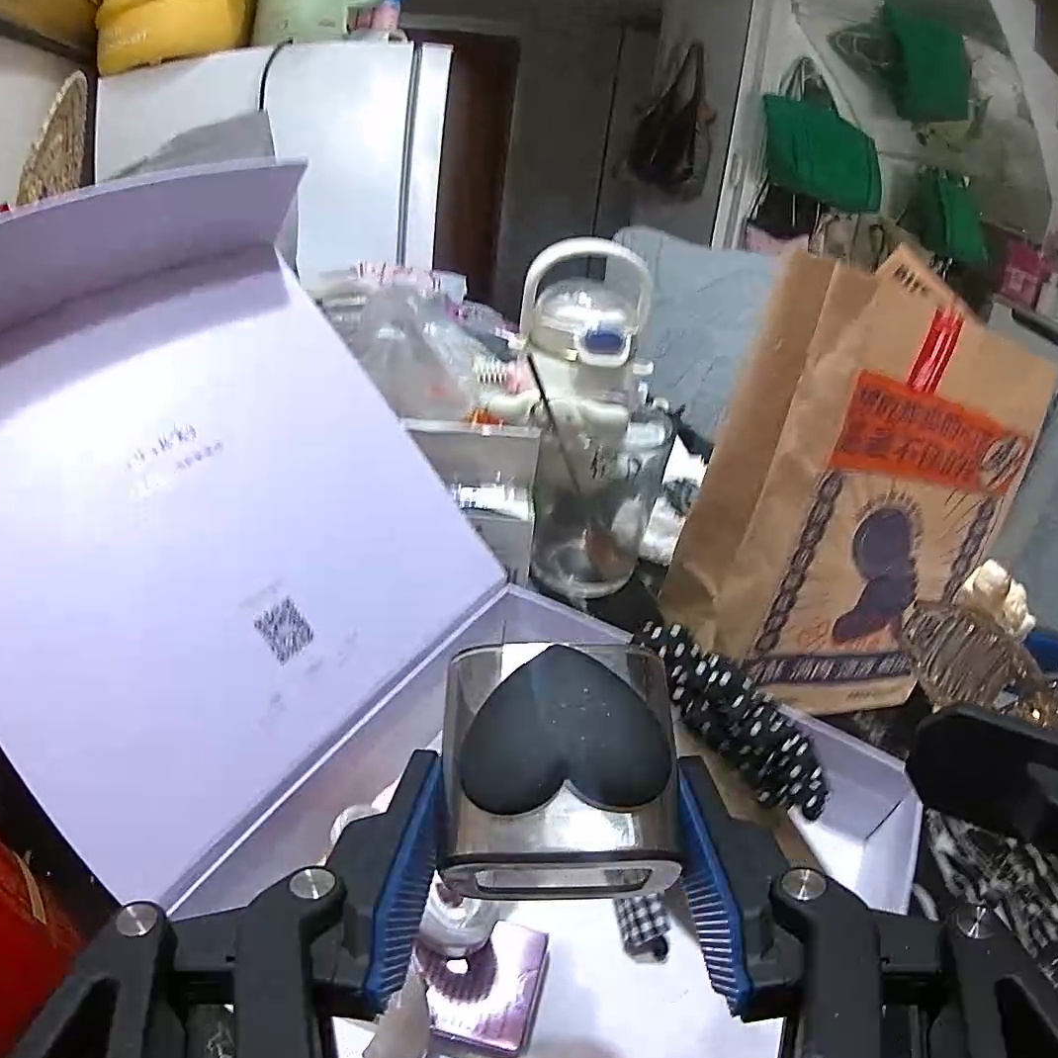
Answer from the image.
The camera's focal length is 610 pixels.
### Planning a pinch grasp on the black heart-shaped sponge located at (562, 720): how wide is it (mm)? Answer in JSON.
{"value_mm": 33}

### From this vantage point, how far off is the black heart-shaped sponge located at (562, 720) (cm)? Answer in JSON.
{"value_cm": 10.0}

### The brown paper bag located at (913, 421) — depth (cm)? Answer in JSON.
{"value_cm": 21.4}

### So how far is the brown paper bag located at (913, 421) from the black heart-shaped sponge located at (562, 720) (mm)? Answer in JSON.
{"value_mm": 213}

